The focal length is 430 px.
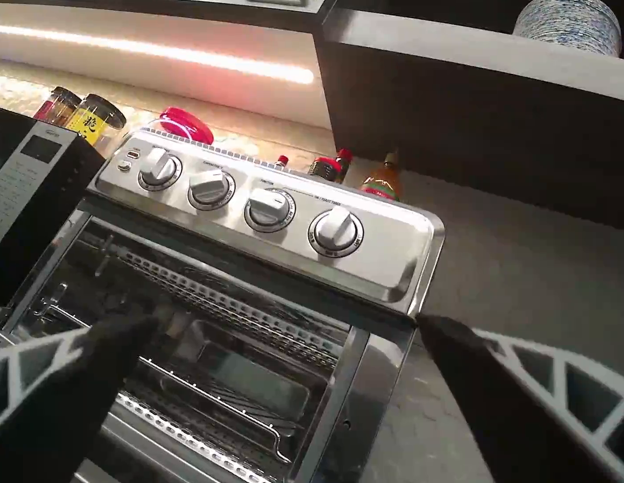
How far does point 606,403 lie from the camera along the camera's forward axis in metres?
0.071

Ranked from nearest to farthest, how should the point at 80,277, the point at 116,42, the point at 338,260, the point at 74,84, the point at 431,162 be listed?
the point at 338,260 → the point at 80,277 → the point at 431,162 → the point at 116,42 → the point at 74,84

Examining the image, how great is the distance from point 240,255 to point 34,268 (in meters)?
0.240

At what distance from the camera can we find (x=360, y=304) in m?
0.383

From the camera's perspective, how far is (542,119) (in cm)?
58.4

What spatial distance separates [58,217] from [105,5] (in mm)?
495

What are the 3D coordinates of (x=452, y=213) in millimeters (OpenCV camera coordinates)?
(260, -50, 793)

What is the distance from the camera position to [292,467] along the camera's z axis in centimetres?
34.0

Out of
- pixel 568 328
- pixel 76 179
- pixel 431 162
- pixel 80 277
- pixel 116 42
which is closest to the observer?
pixel 80 277

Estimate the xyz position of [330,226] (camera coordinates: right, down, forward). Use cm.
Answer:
(1.7, -1.3, 39.2)

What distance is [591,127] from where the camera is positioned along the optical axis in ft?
1.828

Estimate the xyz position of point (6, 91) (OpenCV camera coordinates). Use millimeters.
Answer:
(-952, -462, 1182)

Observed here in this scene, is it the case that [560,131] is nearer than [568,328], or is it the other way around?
[560,131]

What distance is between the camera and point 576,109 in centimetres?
54.1

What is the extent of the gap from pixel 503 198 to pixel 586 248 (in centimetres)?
16.4

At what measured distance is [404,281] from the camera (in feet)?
1.235

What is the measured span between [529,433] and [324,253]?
0.320 metres

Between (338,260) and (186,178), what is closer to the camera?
(338,260)

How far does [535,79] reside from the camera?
0.529 meters

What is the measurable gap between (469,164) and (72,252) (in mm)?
635

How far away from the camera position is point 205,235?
423 mm

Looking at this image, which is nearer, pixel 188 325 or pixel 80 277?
pixel 188 325

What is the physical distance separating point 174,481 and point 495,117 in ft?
1.991
